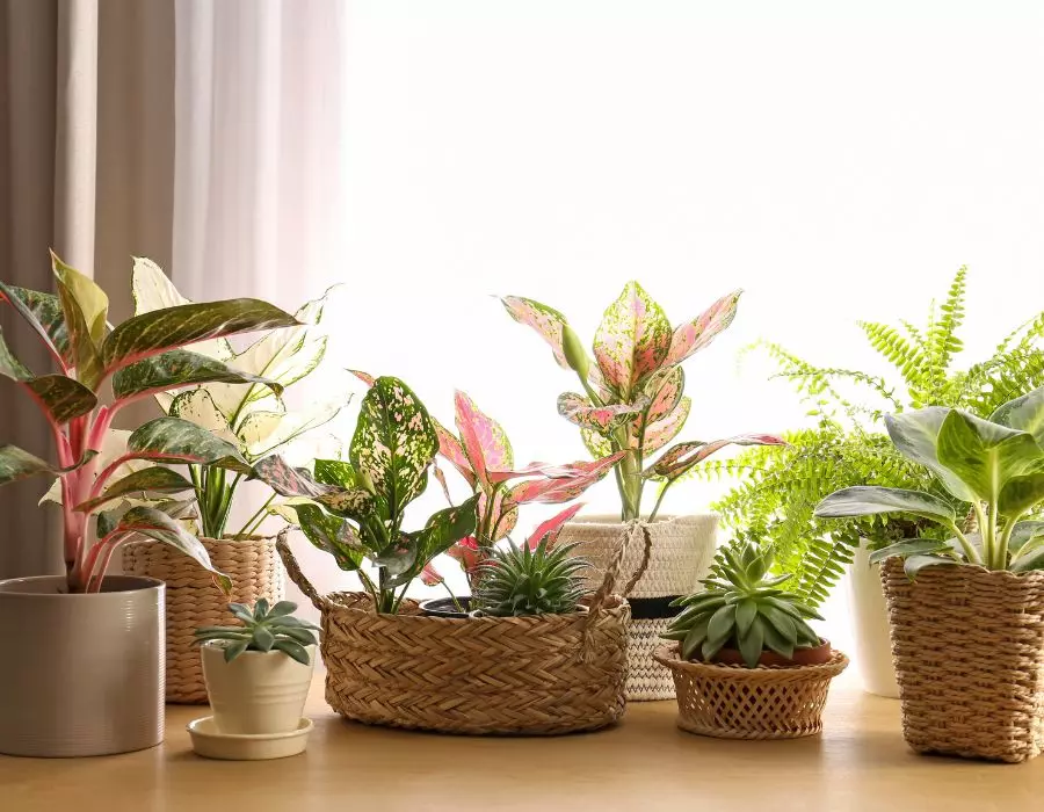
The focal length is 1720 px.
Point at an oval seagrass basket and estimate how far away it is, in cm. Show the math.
Pixel: (472, 664)
Endpoints: (323, 653), (625, 674)
Size in the image = √((625 - 323)² + (674 - 653)²) = 303 px
True size ≈ 25.6 cm
Depth = focal length · true size / size in the image = 1720 · 25.6 / 303 = 145.3 cm
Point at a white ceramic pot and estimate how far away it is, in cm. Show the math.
Pixel: (870, 626)
Endpoints: (861, 541), (881, 695)
Size in the image = √((881 - 861)² + (695 - 541)²) = 155 px
True size ≈ 14.9 cm
Depth = focal length · true size / size in the image = 1720 · 14.9 / 155 = 165.3 cm
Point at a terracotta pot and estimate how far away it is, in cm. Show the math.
Pixel: (780, 659)
Endpoints: (713, 659), (832, 655)
Size in the image = √((832 - 713)² + (659 - 655)²) = 119 px
True size ≈ 10.0 cm
Depth = focal length · true size / size in the image = 1720 · 10.0 / 119 = 144.5 cm
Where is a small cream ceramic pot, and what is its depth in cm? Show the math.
Pixel: (256, 690)
Endpoints: (207, 683), (307, 695)
Size in the image = √((307 - 207)² + (695 - 683)²) = 101 px
True size ≈ 8.2 cm
Depth = focal length · true size / size in the image = 1720 · 8.2 / 101 = 139.6 cm
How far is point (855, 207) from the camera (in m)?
1.988
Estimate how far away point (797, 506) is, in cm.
160.3
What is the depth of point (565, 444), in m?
2.010
